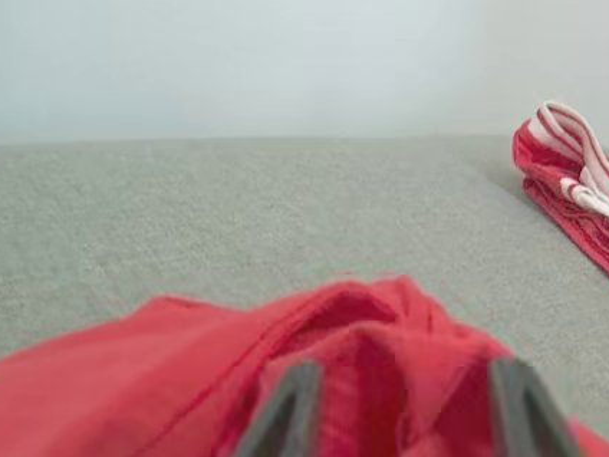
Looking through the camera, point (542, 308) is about 32.7 cm away.
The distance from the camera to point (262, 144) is 40.2 cm.
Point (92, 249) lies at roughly 27.1 cm from the camera.
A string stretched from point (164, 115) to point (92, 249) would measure 27.7 cm.
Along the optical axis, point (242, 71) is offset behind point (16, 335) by 32.7 cm.
